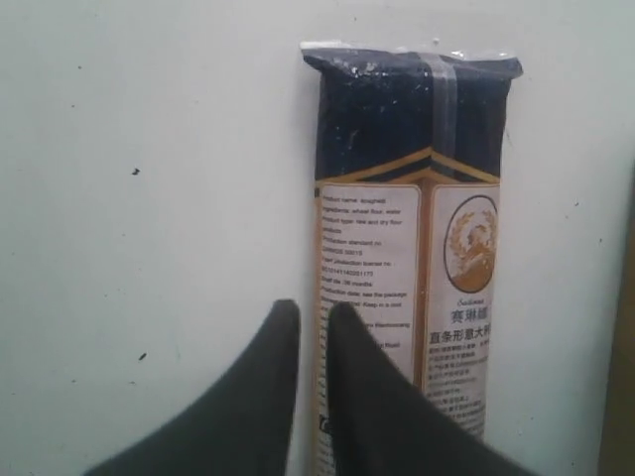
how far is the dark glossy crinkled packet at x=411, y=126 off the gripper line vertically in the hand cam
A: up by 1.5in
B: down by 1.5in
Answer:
A
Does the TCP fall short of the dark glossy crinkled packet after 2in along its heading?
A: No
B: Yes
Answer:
B
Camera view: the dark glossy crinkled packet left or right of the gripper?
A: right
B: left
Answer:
A
